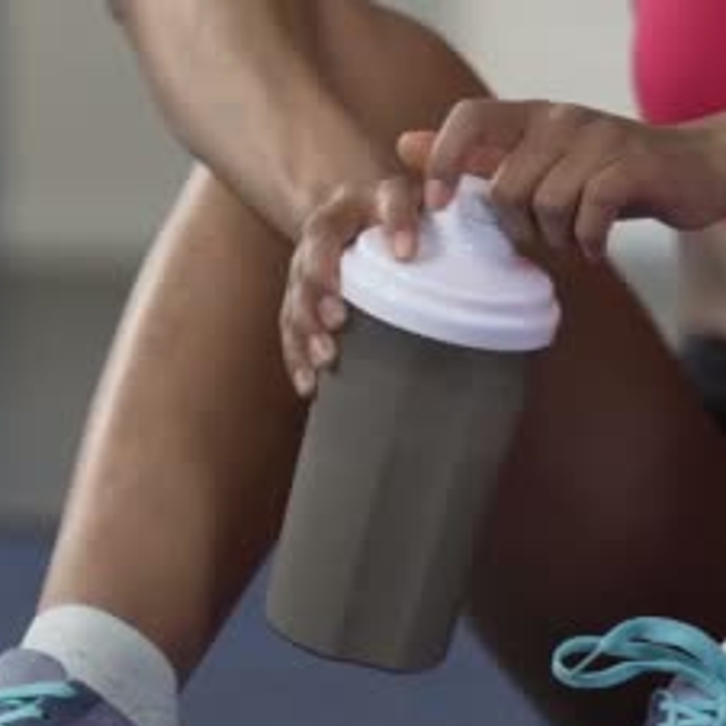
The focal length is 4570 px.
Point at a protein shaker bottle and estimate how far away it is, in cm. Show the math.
Pixel: (409, 441)
Opposite edges: (345, 660), (486, 184)
Apparent size = sqrt((486 - 345)**2 + (660 - 184)**2) = 496 px
Physical size ~ 21.8 cm
Distance = focal length * physical size / apparent size = 4570 * 21.8 / 496 = 200.9 cm
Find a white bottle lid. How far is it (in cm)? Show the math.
Pixel: (454, 281)
Opposite edges: (342, 255), (557, 303)
Apparent size = sqrt((557 - 342)**2 + (303 - 255)**2) = 220 px
Physical size ~ 9.6 cm
Distance = focal length * physical size / apparent size = 4570 * 9.6 / 220 = 199.4 cm
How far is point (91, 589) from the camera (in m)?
2.171
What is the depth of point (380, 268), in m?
1.988
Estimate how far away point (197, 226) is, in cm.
223.7
